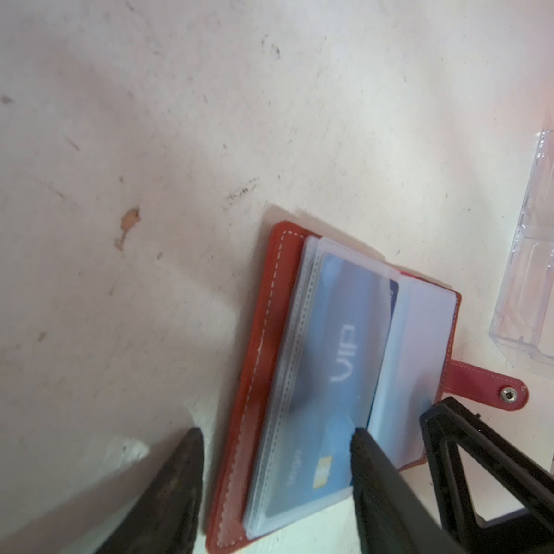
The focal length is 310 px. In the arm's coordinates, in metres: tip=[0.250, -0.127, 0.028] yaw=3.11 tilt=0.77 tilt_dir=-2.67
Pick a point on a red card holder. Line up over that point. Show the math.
Red card holder: at (470, 382)
Where the gripper would land: (263, 437)
Gap right in the picture ≈ 0.154 m
Gap up in the picture ≈ -0.026 m (measured in the arm's xy plane; from this camera angle, the point appears above the landing spot)
Picture right, in the arm's axes = (cos(yaw), sin(yaw)) = (cos(3.11), sin(3.11)) = (-1.000, 0.032)
Picture up, in the arm's axes = (-sin(yaw), cos(yaw)) = (-0.032, -1.000)
Move = gap right × picture right + gap up × picture up = 0.154 × (-1.000, 0.032) + (-0.026) × (-0.032, -1.000) = (-0.153, 0.031) m
Target = tip + move = (0.250, -0.127) + (-0.153, 0.031) = (0.097, -0.096) m
Distance to move = √((-0.153)² + 0.031²) = 0.156 m
Lined up already (within 0.02 m)? 0.156 ≥ 0.02, so no
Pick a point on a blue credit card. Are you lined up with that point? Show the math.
Blue credit card: at (353, 304)
Where the gripper would land: (263, 437)
Gap right in the picture ≈ 0.040 m
Gap up in the picture ≈ 0.035 m
Picture right, in the arm's axes = (cos(yaw), sin(yaw)) = (cos(3.11), sin(3.11)) = (-1.000, 0.032)
Picture up, in the arm's axes = (-sin(yaw), cos(yaw)) = (-0.032, -1.000)
Move = gap right × picture right + gap up × picture up = 0.040 × (-1.000, 0.032) + 0.035 × (-0.032, -1.000) = (-0.041, -0.034) m
Target = tip + move = (0.250, -0.127) + (-0.041, -0.034) = (0.209, -0.161) m
Distance to move = √((-0.041)² + (-0.034)²) = 0.053 m
Lined up (within 0.02 m)? 0.053 ≥ 0.02, so no
